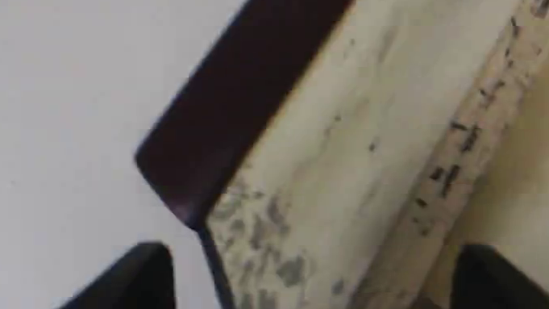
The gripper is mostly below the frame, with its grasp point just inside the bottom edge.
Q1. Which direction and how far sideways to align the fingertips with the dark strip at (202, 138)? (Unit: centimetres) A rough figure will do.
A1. Roughly 3 centimetres left for the dark strip at (202, 138).

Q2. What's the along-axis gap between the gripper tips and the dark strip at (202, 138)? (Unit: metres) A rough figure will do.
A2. Approximately 0.07 metres.

